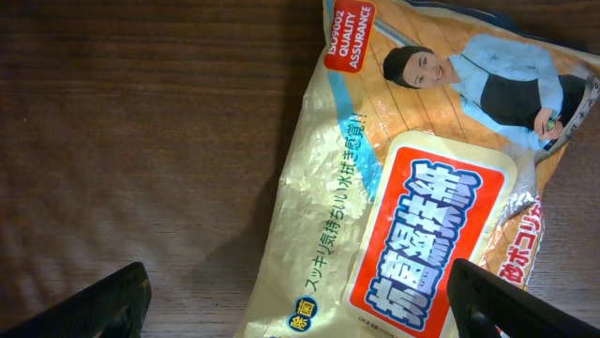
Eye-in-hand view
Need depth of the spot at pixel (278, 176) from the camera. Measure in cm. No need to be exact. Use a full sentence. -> Looking through the camera, the spot at pixel (278, 176) is about 17 cm away.
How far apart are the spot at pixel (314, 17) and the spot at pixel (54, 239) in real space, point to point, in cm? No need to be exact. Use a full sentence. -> The estimated distance from the spot at pixel (54, 239) to the spot at pixel (314, 17) is 20 cm.
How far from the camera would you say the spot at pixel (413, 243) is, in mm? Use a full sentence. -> The depth of the spot at pixel (413, 243) is 141 mm.
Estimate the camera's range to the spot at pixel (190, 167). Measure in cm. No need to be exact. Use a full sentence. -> From where the picture was taken, the spot at pixel (190, 167) is about 17 cm away.
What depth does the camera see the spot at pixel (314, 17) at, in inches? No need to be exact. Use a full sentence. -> Relative to the camera, the spot at pixel (314, 17) sits at a depth of 6 in.
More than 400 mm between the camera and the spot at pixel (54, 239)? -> Nope
